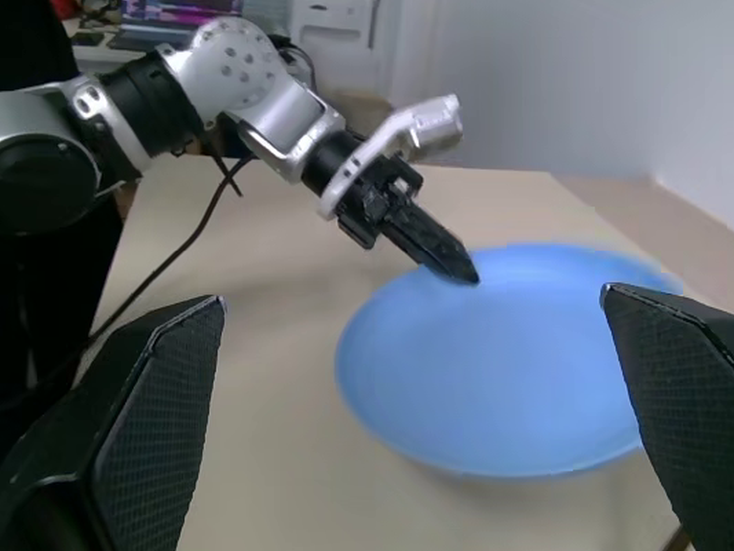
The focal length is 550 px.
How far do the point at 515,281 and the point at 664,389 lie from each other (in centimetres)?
29.4

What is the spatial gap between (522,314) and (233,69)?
242 mm

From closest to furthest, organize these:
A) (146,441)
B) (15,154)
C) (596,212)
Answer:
(146,441) < (15,154) < (596,212)

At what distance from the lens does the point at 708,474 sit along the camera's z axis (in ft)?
0.237

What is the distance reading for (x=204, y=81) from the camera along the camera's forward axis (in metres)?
0.338

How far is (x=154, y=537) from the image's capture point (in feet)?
0.225

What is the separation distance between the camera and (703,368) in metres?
0.073

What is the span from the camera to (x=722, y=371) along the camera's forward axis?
69 millimetres

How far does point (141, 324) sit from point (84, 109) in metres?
0.290

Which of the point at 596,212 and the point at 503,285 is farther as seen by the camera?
the point at 596,212

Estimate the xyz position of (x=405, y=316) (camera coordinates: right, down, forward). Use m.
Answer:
(0.025, 0.027, 0.361)

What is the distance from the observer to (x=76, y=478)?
5.5 centimetres

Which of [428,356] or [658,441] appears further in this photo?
[428,356]

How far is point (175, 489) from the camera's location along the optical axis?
2.95 inches

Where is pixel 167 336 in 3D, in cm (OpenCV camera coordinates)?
(-2.8, 0.9, 7.6)

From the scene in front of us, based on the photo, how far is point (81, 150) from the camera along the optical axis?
302 mm

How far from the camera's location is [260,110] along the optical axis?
0.362 meters

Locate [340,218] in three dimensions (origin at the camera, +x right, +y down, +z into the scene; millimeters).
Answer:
(-18, -40, 377)

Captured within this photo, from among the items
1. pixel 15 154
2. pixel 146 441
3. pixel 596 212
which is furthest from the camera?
pixel 596 212

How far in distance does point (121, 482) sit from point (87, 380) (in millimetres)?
14

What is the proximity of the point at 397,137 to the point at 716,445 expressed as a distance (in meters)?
0.326

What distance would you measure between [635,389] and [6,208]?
0.315 m

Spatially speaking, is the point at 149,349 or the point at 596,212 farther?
the point at 596,212
